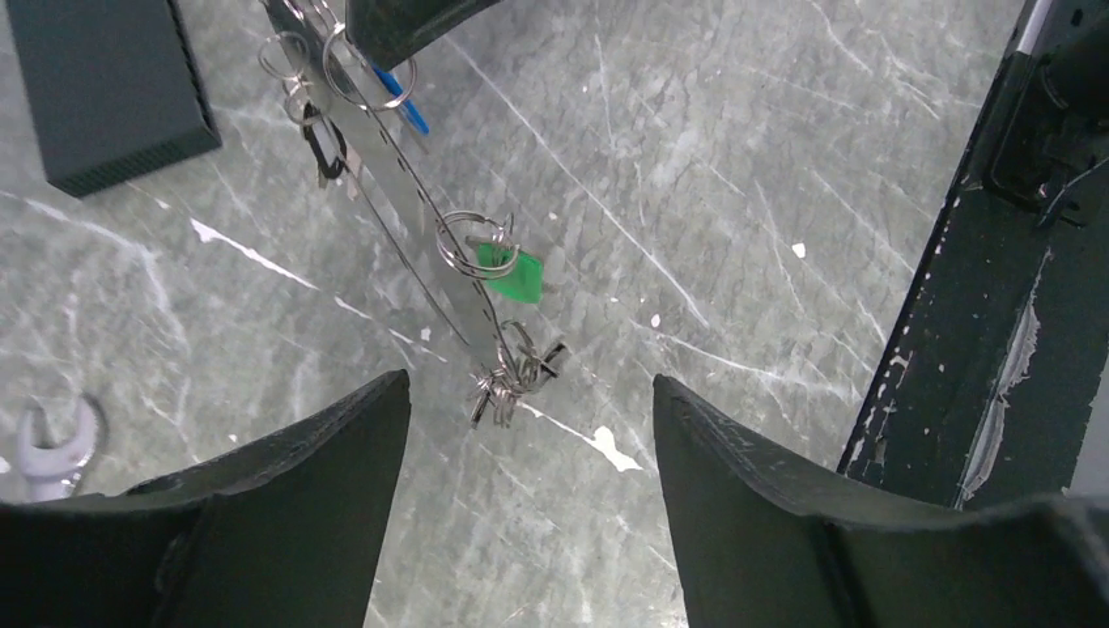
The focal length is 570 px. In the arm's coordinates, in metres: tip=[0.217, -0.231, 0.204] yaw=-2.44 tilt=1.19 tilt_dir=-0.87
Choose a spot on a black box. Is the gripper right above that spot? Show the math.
Black box: at (111, 79)
Spot straight below the gripper: (542, 443)
Error right in the image: about -0.286 m
Error up in the image: about 0.227 m
Image right, in the arm's axes = (cos(yaw), sin(yaw)) = (cos(-2.44), sin(-2.44)) = (-0.764, -0.645)
Image up, in the arm's axes = (-sin(yaw), cos(yaw)) = (0.645, -0.764)
Move = error right * image right + error up * image up = -0.286 * (-0.764, -0.645) + 0.227 * (0.645, -0.764) = (0.365, 0.011) m
New position = tip + move = (0.217, -0.231) + (0.365, 0.011) = (0.582, -0.220) m
Distance to move = sqrt(0.365^2 + 0.011^2) = 0.365 m
Lined up (within 0.02 m)? 0.365 >= 0.02, so no
